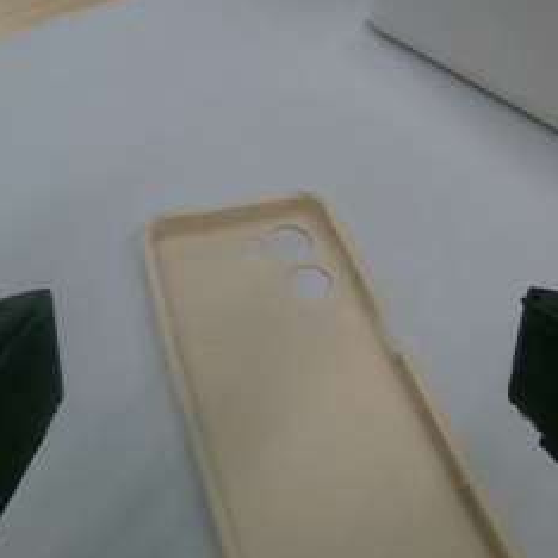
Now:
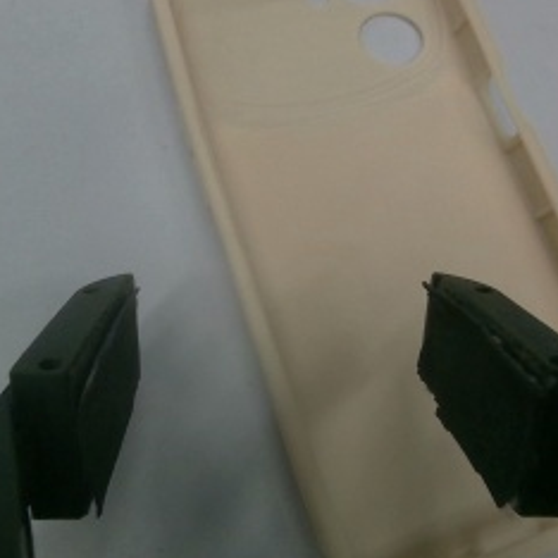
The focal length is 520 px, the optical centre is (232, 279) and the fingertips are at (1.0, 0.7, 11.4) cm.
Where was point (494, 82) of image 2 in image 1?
[381, 314]
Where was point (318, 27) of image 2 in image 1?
[259, 274]
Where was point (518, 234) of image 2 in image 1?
[409, 428]
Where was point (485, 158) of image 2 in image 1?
[378, 368]
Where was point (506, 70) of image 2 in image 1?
[389, 305]
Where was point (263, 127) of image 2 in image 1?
[220, 346]
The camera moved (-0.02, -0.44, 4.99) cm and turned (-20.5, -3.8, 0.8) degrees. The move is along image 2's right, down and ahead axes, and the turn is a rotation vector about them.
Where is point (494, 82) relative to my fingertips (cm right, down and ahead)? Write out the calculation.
Same point in image 1: (381, 314)
Lens distortion: small
Without the rotation = (381, 314) rotated by (20.5, 3.8, -0.8) degrees = (426, 120)
Parallax in x = 426 - 494 = -68 px
Pixels from centre = 426 - 232 = 194 px
Depth = (focal length * move right - pixels from centre * move ahead) / parallax = (520 * (-0.02) - 194 * 4.99) / (-68) = (-10.4 - 968.06) / (-68) = -978.46 / (-68) = 14.4 cm
Right of the camera ≈ 7.4 cm
Down from the camera ≈ -5.5 cm
From the fingertips = (right, down, depth) - fingertips = (7.4, -5.5, 14.4) - (1.0, 0.7, 11.4) = (6.4, -6.2, 3.0) cm
Between the fingers? no
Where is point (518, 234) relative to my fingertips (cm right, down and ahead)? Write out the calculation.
Same point in image 1: (409, 428)
Lens distortion: small
Without the rotation = (409, 428) rotated by (20.5, 3.8, -0.8) degrees = (442, 237)
Parallax in x = 442 - 518 = -76 px
Pixels from centre = 442 - 232 = 210 px
Depth = (focal length * move right - pixels from centre * move ahead) / parallax = (520 * (-0.02) - 210 * 4.99) / (-76) = (-10.4 - 1047.9) / (-76) = -1058.3 / (-76) = 13.9 cm
Right of the camera = (x - centre x) * depth / focal length = (518 - 232) * 13.9 / 520 = 7.6 cm
Down from the camera = (y - centre y) * depth / focal length = (234 - 279) * 13.9 / 520 = -1.2 cm
From the fingertips = (right, down, depth) - fingertips = (7.6, -1.2, 13.9) - (1.0, 0.7, 11.4) = (6.6, -1.9, 2.5) cm
Between the fingers? no
